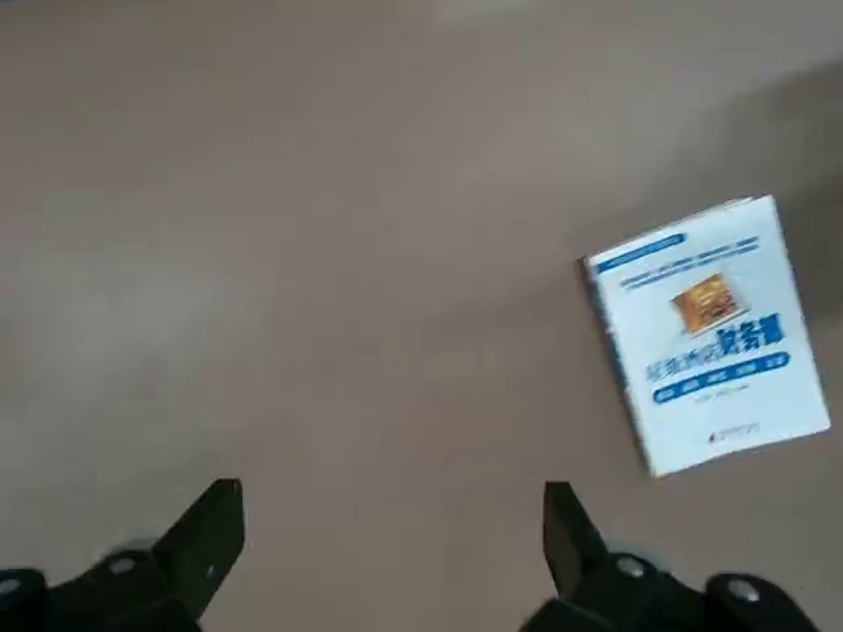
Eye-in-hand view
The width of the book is 18.4 centimeters.
